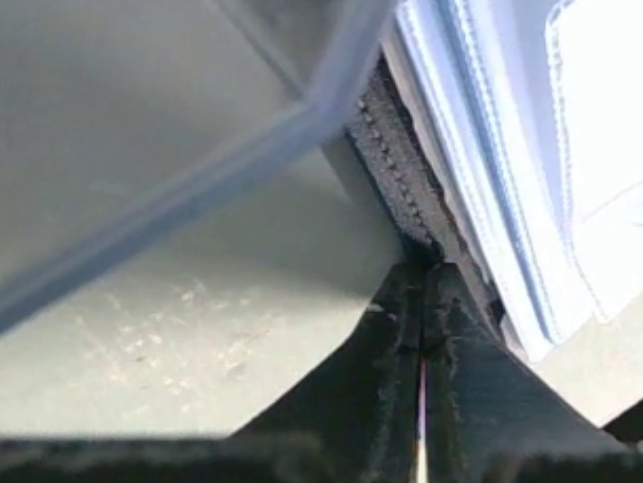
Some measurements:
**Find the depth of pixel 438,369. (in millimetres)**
approx. 98 millimetres

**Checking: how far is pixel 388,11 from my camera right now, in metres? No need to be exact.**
approx. 0.11 metres

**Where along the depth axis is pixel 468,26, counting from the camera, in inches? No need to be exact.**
approx. 4 inches

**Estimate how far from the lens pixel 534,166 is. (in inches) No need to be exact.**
approx. 5 inches

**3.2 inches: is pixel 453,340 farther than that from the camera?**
yes

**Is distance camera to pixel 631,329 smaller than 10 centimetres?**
no

